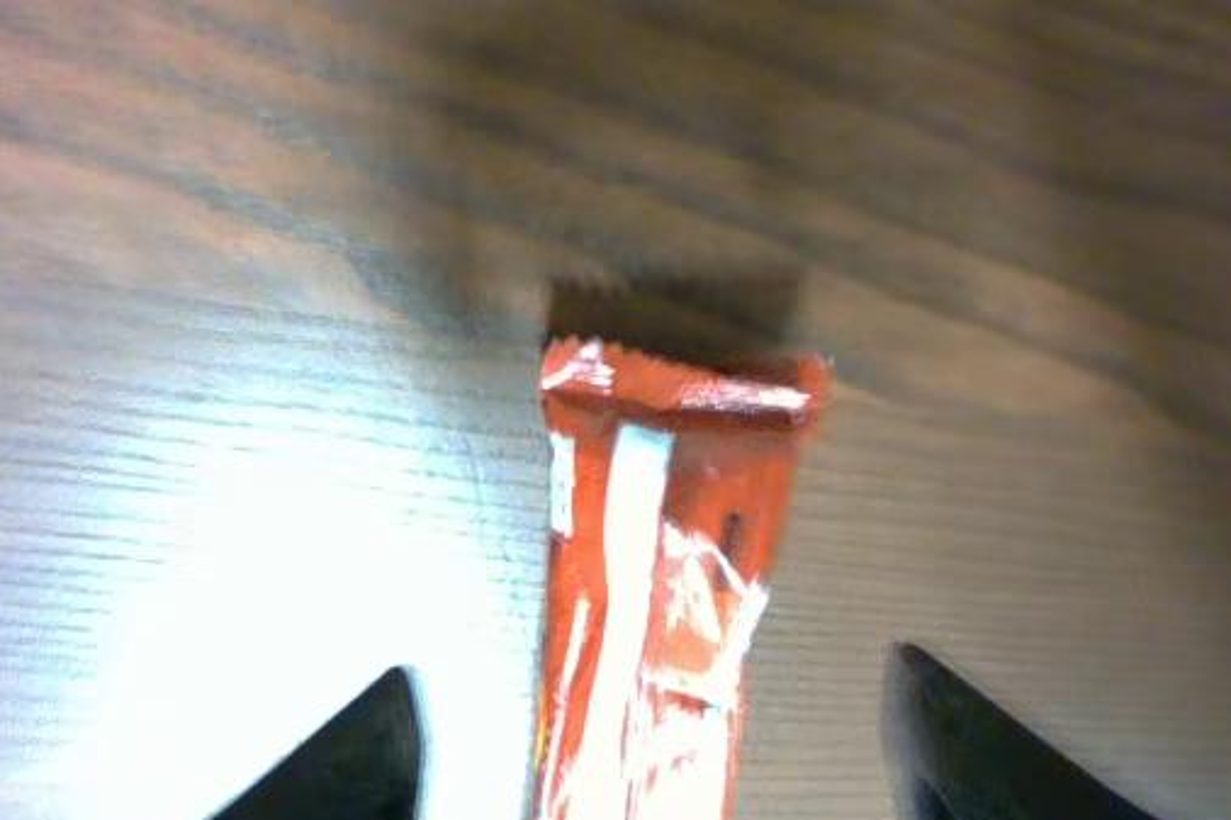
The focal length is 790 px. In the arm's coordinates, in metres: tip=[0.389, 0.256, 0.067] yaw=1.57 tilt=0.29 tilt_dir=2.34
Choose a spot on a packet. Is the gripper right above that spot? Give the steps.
Packet: at (677, 439)
Going straight down, the gripper lands at: (576, 560)
Error right in the picture ≈ 0.017 m
Error up in the picture ≈ 0.024 m
Picture right, in the arm's axes = (cos(yaw), sin(yaw)) = (cos(1.57), sin(1.57)) = (0.001, 1.000)
Picture up, in the arm's axes = (-sin(yaw), cos(yaw)) = (-1.000, 0.001)
Move = error right × picture right + error up × picture up = 0.017 × (0.001, 1.000) + 0.024 × (-1.000, 0.001) = (-0.024, 0.017) m
New position = tip + move = (0.389, 0.256) + (-0.024, 0.017) = (0.365, 0.273) m
Length of the move = √((-0.024)² + 0.017²) = 0.029 m
Lined up (within 0.02 m)? 0.029 ≥ 0.02, so no
